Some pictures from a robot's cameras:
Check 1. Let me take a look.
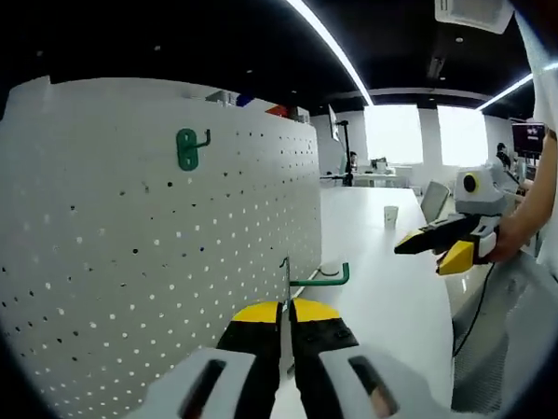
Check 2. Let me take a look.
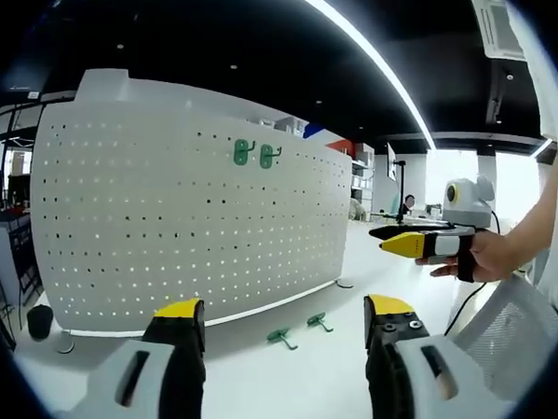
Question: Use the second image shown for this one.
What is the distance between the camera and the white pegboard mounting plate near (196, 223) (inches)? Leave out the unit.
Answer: 11.2

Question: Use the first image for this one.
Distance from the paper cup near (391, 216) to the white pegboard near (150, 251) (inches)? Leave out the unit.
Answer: 33.3

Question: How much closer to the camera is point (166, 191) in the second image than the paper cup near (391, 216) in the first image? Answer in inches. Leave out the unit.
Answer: 19.5

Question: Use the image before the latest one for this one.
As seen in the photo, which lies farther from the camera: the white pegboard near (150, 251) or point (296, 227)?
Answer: point (296, 227)

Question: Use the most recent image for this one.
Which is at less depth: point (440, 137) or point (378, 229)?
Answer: point (378, 229)

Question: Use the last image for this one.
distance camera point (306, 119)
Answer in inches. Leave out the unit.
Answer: 146.4

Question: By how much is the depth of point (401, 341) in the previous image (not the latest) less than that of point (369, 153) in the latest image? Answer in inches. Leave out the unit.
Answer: 173.7

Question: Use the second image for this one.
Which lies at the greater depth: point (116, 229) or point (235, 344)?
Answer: point (235, 344)

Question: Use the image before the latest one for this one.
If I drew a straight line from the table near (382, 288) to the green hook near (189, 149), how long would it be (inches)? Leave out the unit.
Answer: 18.3

